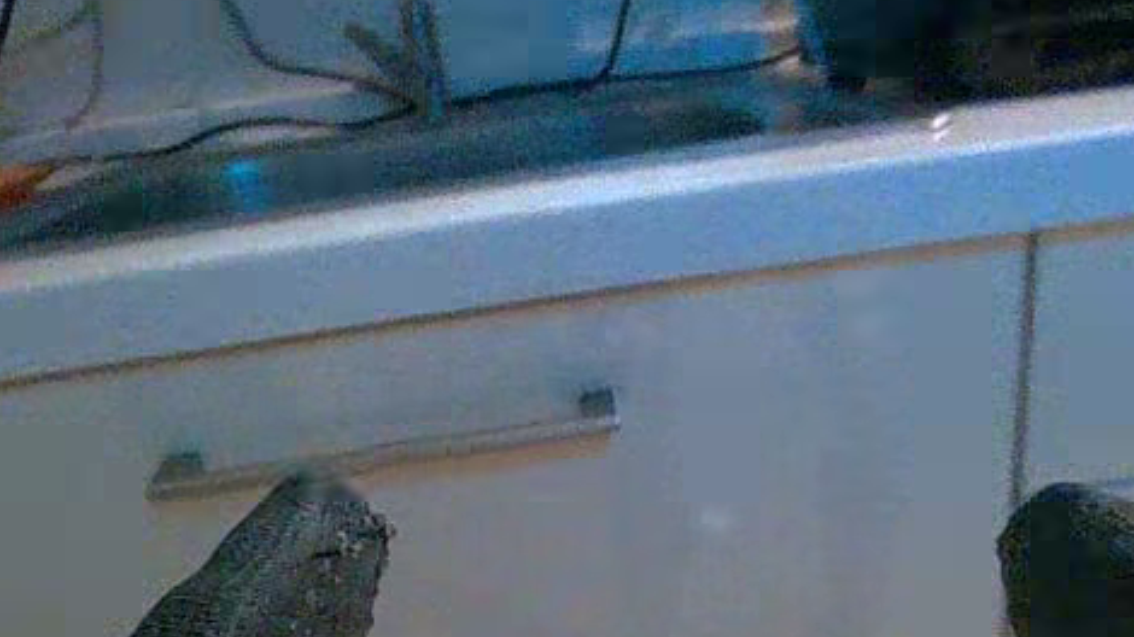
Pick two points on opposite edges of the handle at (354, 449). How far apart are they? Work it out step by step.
Actual size ≈ 19.4 cm
Edges: (150, 481), (615, 410)
Apparent size = √((615 − 150)² + (481 − 410)²) = 470 px
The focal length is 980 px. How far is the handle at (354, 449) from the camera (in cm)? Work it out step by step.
Distance from the camera = focal length × actual size / apparent size = 980 × 19.4 / 470 = 40.5 cm
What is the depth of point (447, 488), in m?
0.42
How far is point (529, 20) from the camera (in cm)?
82.5
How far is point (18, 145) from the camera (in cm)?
82.6
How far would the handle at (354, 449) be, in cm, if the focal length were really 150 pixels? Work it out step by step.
Distance from the camera = focal length × actual size / apparent size = 150 × 19.4 / 470 = 6.2 cm
